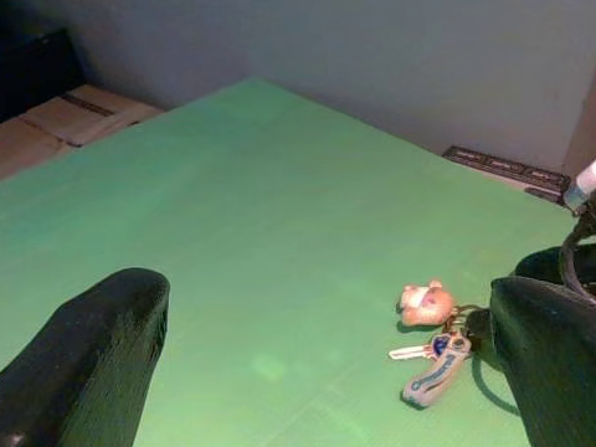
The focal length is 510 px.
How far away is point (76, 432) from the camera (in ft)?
0.201

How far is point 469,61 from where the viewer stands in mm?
504

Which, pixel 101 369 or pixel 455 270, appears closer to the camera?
pixel 101 369

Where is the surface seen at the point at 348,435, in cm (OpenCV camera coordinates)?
(3.1, 13.2, 30.8)

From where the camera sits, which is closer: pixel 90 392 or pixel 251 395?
pixel 90 392

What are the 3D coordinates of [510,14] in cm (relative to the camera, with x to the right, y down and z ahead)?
(18.7, -18.4, 45.8)

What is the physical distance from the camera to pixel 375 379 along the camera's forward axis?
1.109 feet

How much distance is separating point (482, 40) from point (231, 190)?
0.912ft

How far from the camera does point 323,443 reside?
30.5cm

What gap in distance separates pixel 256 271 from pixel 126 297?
1.127 ft

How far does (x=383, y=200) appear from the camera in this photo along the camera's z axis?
487mm

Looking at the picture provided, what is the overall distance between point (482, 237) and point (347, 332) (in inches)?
6.19

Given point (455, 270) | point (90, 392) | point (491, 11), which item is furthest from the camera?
point (491, 11)

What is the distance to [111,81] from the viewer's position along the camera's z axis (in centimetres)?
93.6

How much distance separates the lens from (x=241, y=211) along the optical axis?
48.4 centimetres

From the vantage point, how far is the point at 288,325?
37.7cm

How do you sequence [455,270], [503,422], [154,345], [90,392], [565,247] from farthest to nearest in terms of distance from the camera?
[455,270], [503,422], [565,247], [154,345], [90,392]

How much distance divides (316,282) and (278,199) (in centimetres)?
11.7

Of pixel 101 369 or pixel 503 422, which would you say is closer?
pixel 101 369

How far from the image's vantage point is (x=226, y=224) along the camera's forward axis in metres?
0.470

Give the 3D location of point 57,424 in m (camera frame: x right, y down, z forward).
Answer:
(-0.029, 0.024, 0.058)

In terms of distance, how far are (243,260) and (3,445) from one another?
1.245ft

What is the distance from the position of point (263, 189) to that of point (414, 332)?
217mm
